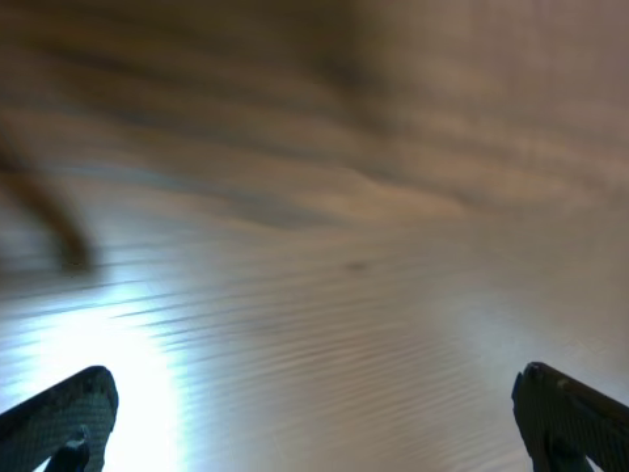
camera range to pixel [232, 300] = 5.5 inches
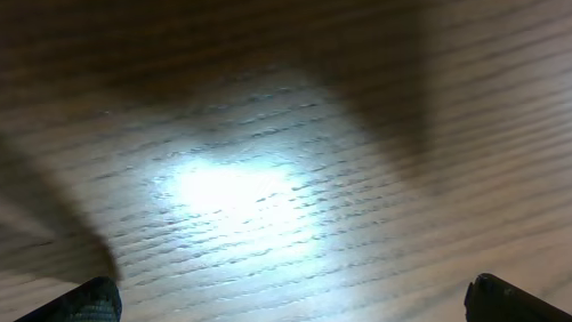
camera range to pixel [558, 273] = 6.1 inches
